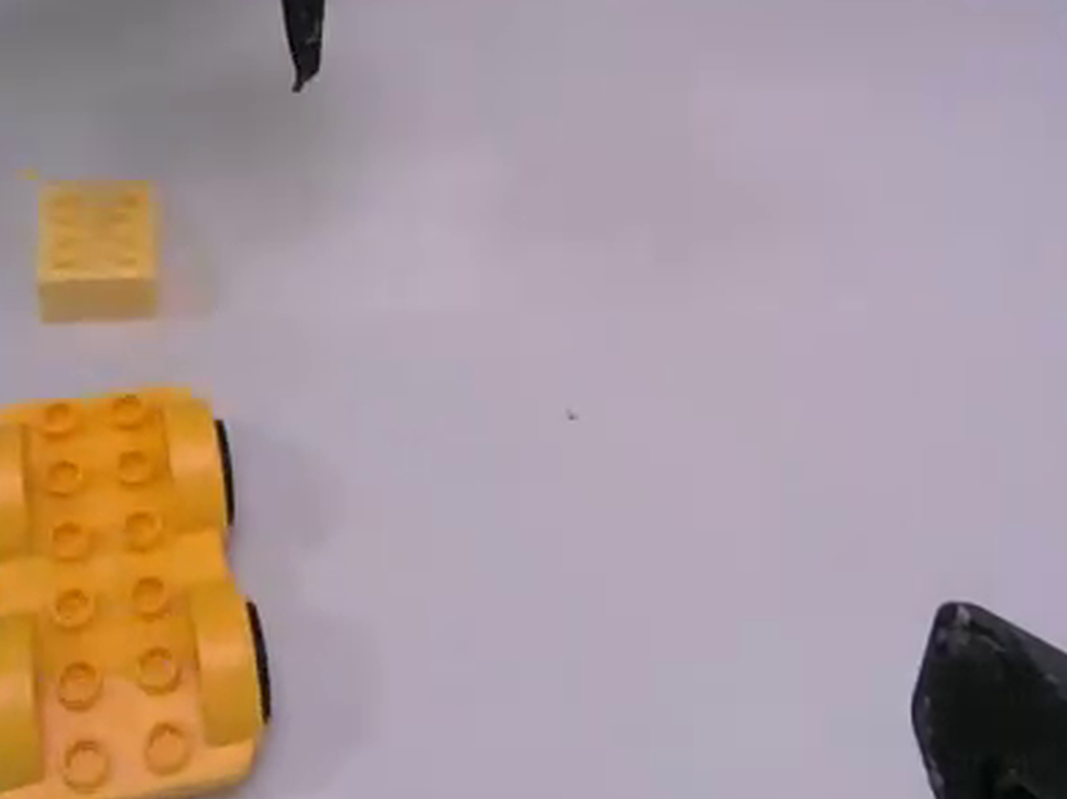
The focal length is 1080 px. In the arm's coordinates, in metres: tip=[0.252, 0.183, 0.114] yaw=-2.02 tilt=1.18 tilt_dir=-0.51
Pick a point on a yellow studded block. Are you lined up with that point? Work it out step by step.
Yellow studded block: at (99, 224)
Where the gripper would land if lowered vertically: below the picture
Offset right in the picture: about -0.064 m
Offset up in the picture: about 0.174 m
Picture right, in the arm's axes = (cos(yaw), sin(yaw)) = (cos(-2.02), sin(-2.02)) = (-0.434, -0.901)
Picture up, in the arm's axes = (-sin(yaw), cos(yaw)) = (0.901, -0.434)
Move = offset right * picture right + offset up * picture up = -0.064 * (-0.434, -0.901) + 0.174 * (0.901, -0.434) = (0.185, -0.018) m
New position = tip + move = (0.252, 0.183) + (0.185, -0.018) = (0.437, 0.165) m
Length of the move = sqrt(0.185^2 + (-0.018)^2) = 0.186 m
Lined up (within 0.02 m)? 0.186 >= 0.02, so no
